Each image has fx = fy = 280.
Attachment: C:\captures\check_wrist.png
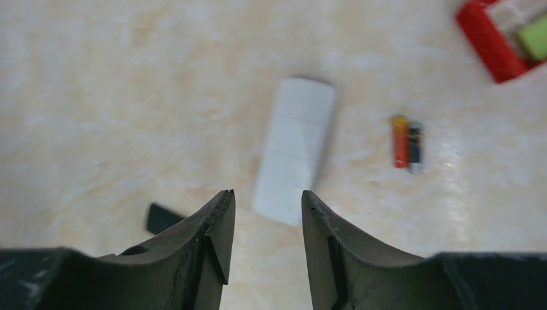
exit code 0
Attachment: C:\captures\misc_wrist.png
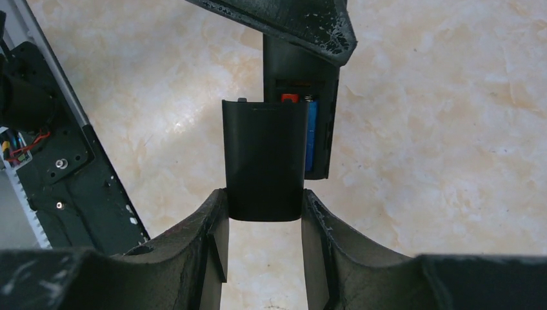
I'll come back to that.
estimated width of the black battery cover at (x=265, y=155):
39 mm.
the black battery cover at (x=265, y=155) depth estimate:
134 mm.
